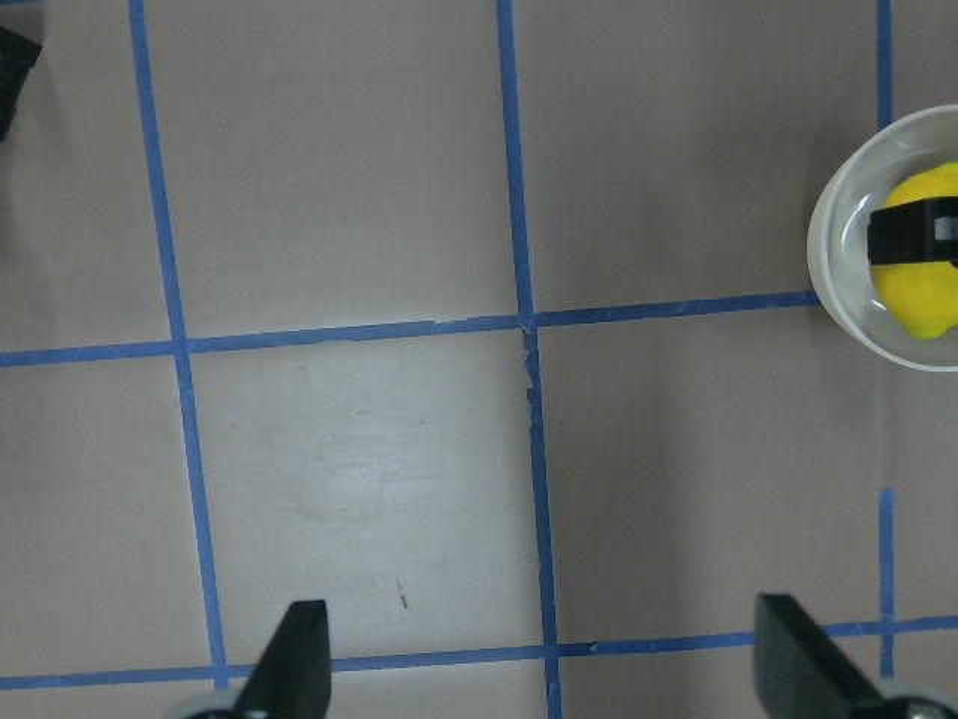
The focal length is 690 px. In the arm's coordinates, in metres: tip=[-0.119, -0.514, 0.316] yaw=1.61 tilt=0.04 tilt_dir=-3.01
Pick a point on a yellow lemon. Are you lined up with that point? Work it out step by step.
Yellow lemon: at (916, 291)
Spot straight below the gripper: (506, 413)
Error right in the picture ≈ 0.245 m
Error up in the picture ≈ 0.077 m
Picture right, in the arm's axes = (cos(yaw), sin(yaw)) = (cos(1.61), sin(1.61)) = (-0.039, 0.999)
Picture up, in the arm's axes = (-sin(yaw), cos(yaw)) = (-0.999, -0.039)
Move = error right * picture right + error up * picture up = 0.245 * (-0.039, 0.999) + 0.077 * (-0.999, -0.039) = (-0.086, 0.242) m
New position = tip + move = (-0.119, -0.514) + (-0.086, 0.242) = (-0.205, -0.272) m
Length of the move = sqrt((-0.086)^2 + 0.242^2) = 0.257 m
Lined up (within 0.02 m)? 0.257 >= 0.02, so no
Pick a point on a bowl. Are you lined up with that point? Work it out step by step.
Bowl: at (916, 143)
Spot straight below the gripper: (506, 413)
Error right in the picture ≈ 0.252 m
Error up in the picture ≈ 0.167 m
Picture right, in the arm's axes = (cos(yaw), sin(yaw)) = (cos(1.61), sin(1.61)) = (-0.039, 0.999)
Picture up, in the arm's axes = (-sin(yaw), cos(yaw)) = (-0.999, -0.039)
Move = error right * picture right + error up * picture up = 0.252 * (-0.039, 0.999) + 0.167 * (-0.999, -0.039) = (-0.177, 0.245) m
New position = tip + move = (-0.119, -0.514) + (-0.177, 0.245) = (-0.296, -0.269) m
Length of the move = sqrt((-0.177)^2 + 0.245^2) = 0.302 m
Lined up (within 0.02 m)? 0.302 >= 0.02, so no
